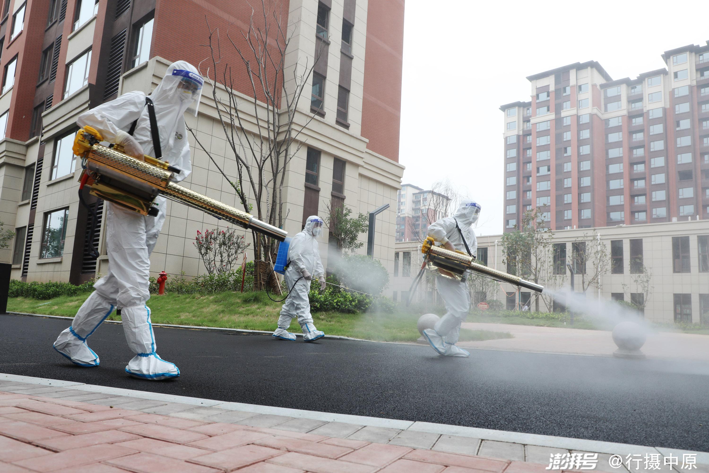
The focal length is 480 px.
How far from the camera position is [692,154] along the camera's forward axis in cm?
5312

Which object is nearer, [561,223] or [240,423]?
[240,423]

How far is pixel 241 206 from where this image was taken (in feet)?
57.1

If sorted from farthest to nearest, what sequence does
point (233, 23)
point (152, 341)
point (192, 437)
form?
point (233, 23) → point (152, 341) → point (192, 437)

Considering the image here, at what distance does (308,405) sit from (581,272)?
36.6m

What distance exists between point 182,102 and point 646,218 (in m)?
68.9

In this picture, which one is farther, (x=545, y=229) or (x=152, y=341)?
(x=545, y=229)

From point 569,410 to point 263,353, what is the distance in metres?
3.73

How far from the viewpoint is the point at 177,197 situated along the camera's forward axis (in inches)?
148

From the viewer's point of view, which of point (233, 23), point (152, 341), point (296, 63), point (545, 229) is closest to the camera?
point (152, 341)

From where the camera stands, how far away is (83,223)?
17766 mm

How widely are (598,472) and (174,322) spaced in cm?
1061

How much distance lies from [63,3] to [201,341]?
23.9 meters

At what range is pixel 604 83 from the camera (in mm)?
66125

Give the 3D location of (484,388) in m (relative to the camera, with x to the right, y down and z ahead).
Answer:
(1.06, 1.24, 3.88)

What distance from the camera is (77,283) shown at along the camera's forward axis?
17.3 meters

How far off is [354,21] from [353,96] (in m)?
3.63

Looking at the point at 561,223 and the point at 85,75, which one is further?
the point at 561,223

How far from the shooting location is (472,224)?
690 cm

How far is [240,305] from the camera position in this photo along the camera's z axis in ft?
39.9

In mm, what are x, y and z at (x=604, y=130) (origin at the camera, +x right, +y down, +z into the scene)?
(34161, -14410, 64875)

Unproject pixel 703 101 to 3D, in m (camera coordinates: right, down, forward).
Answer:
(14.86, -5.72, 20.20)

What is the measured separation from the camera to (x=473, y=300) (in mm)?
31266
